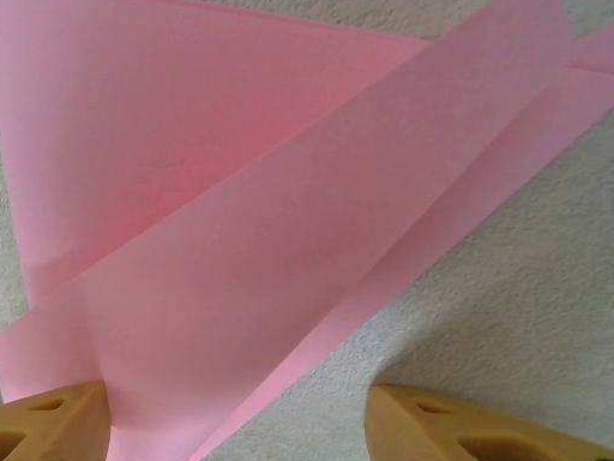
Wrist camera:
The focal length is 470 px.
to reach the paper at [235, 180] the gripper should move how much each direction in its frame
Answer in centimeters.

left 0.1, up 4.7 and forward 0.0

